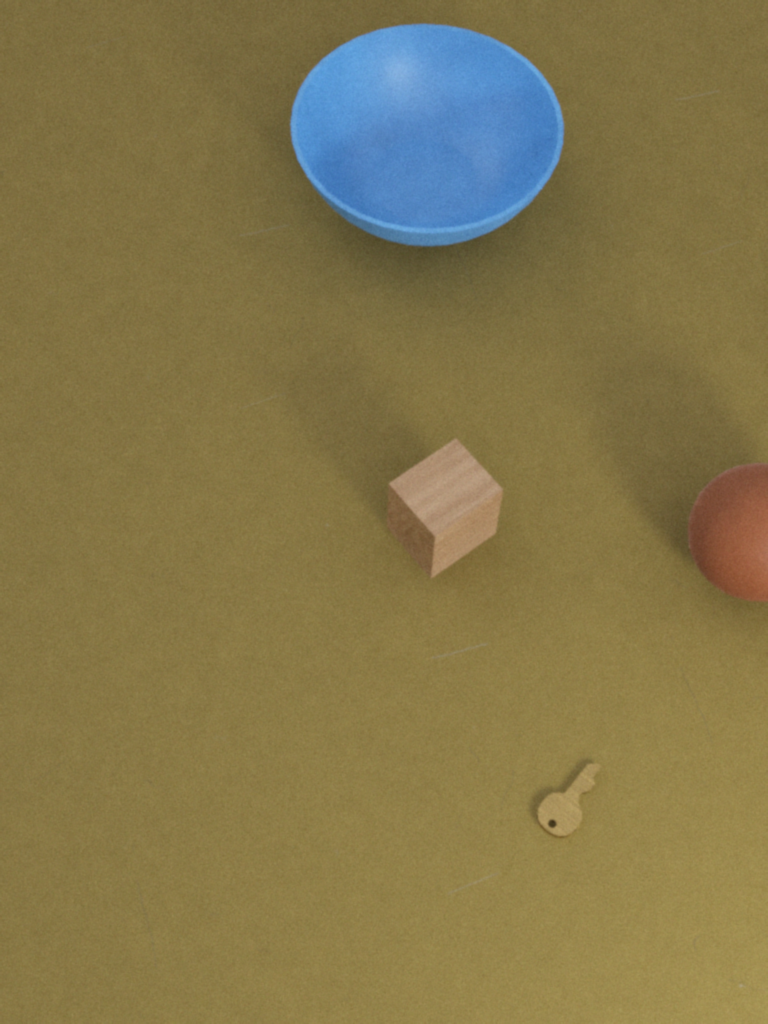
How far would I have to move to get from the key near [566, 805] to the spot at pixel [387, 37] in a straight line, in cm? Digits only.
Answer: 44.2
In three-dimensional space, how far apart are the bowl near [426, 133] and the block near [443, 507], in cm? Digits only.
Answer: 27.1
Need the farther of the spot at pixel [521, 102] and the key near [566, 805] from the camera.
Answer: spot at pixel [521, 102]
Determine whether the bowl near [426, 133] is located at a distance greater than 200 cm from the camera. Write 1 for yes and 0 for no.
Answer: 0
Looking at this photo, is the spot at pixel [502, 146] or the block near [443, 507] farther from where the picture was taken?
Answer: spot at pixel [502, 146]
